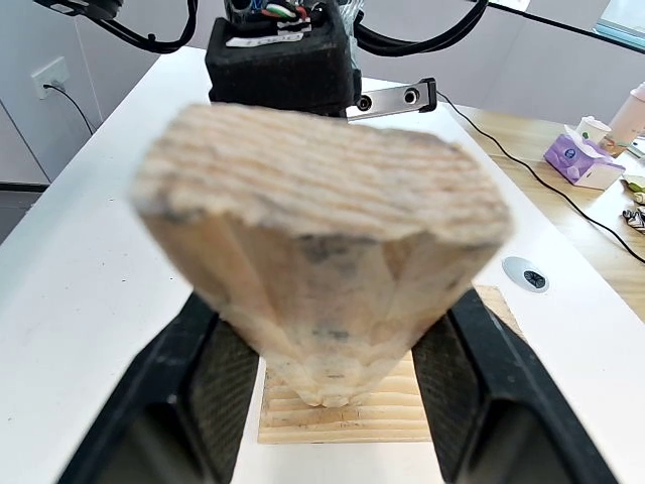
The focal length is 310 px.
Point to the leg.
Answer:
(323, 252)

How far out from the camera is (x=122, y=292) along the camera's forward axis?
0.261 meters

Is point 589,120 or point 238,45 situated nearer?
point 238,45

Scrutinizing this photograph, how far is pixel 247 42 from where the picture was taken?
0.369 feet

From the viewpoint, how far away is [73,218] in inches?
12.41

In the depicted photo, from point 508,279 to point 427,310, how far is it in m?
0.351

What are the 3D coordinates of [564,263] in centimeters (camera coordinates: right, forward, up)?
(30.1, 39.1, -1.5)

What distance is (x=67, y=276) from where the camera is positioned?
26.5cm

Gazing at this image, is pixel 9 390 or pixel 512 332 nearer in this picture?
pixel 512 332

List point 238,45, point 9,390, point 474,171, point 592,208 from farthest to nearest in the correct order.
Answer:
point 592,208, point 9,390, point 238,45, point 474,171

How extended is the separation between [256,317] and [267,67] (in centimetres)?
8.8

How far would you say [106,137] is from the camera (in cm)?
42.9

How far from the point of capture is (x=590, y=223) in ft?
1.657

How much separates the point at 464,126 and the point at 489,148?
9.5 cm

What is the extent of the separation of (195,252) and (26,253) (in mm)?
337

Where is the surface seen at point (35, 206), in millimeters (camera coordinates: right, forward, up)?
(-310, 322, 48)

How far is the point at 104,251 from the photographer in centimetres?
29.0

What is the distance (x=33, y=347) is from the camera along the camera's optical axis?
22.0 cm
